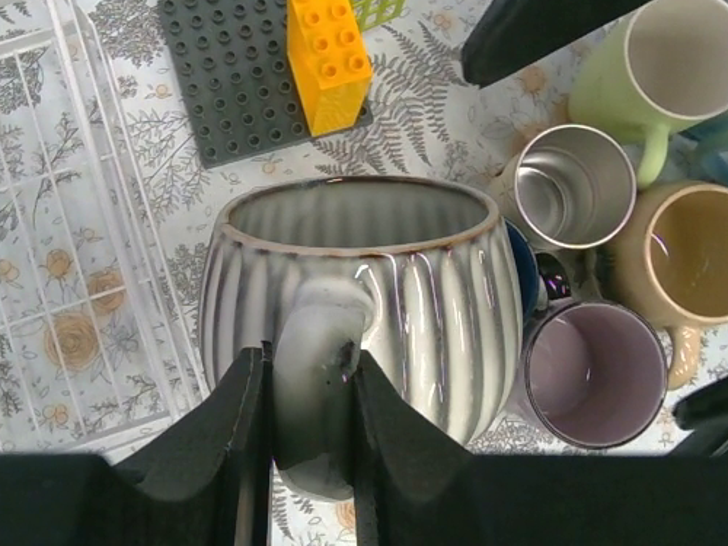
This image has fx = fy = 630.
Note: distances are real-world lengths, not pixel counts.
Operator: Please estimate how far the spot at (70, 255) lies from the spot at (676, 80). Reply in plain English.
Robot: Around 0.432 m, point to point.
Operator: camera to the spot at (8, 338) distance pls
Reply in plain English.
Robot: Depth: 0.422 m.
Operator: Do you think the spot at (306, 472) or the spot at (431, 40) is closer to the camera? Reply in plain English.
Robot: The spot at (306, 472), it seems.
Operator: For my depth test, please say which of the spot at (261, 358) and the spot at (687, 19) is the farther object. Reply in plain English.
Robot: The spot at (687, 19) is the more distant one.
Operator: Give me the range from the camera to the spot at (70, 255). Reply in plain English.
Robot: About 0.432 m.
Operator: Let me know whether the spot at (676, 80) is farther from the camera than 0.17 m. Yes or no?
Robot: Yes.
